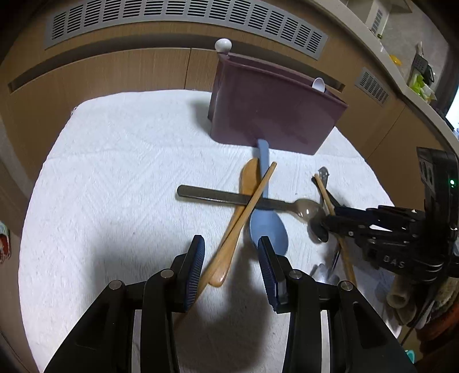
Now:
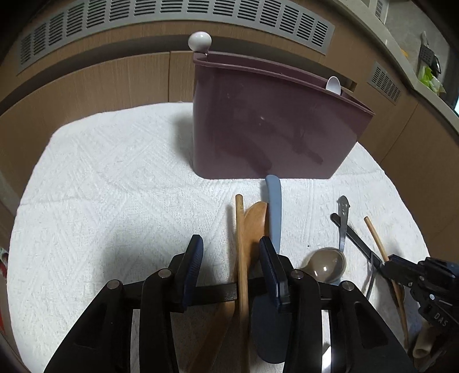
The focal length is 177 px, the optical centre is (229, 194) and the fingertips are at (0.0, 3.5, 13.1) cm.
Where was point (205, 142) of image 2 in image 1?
[224, 119]
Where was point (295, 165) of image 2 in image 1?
[285, 142]
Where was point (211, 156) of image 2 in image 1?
[227, 129]
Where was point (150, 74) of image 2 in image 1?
[172, 65]
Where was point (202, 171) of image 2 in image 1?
[217, 138]
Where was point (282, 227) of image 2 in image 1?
[276, 178]
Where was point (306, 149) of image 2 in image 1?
[296, 132]
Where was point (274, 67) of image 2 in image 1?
[276, 70]
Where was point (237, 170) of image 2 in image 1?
[242, 140]
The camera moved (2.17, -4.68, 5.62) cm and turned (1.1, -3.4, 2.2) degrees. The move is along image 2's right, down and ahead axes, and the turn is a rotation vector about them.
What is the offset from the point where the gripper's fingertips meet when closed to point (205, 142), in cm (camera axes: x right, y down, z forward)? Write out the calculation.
Same point in image 1: (224, 119)
Lens distortion: small
Without the rotation = (224, 119) rotated by (-1.1, 3.4, -2.2) degrees = (232, 123)
Disparity in x = 232 − 205 = 27 px
Pixels from centre = 232 − 229 = 3 px
Depth = (focal length × move right − pixels from centre × move ahead) / disparity = (177 × 2.17 − 3 × 5.62) / 27 = (384.09 − 16.86) / 27 = 367.23 / 27 = 13.6 cm
Right of the camera ≈ -1.9 cm
Down from the camera ≈ -4.2 cm
From the fingertips = (right, down, depth) − fingertips = (-1.9, -4.2, 13.6) − (0.0, 3.5, 13.1) = (-1.9, -7.7, 0.5) cm
Between the fingers? no
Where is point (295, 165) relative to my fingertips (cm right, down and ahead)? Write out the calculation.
Same point in image 1: (285, 142)
Lens distortion: too large to triangulate
Depth ≈ 17.6 cm
Right of the camera ≈ 6.9 cm
Down from the camera ≈ -3.0 cm
From the fingertips = (right, down, depth) − fingertips = (6.9, -3.0, 17.6) − (0.0, 3.5, 13.1) = (6.9, -6.5, 4.5) cm
Between the fingers? no
